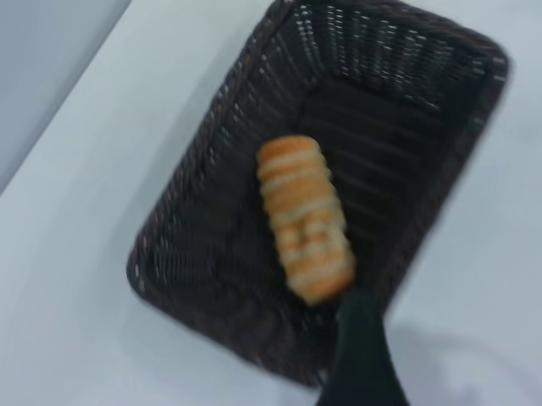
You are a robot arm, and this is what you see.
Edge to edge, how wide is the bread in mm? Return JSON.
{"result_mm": 68}

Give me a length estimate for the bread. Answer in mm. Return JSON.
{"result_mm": 152}

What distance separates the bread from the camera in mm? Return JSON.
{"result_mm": 451}

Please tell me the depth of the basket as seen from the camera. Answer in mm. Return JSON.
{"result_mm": 490}

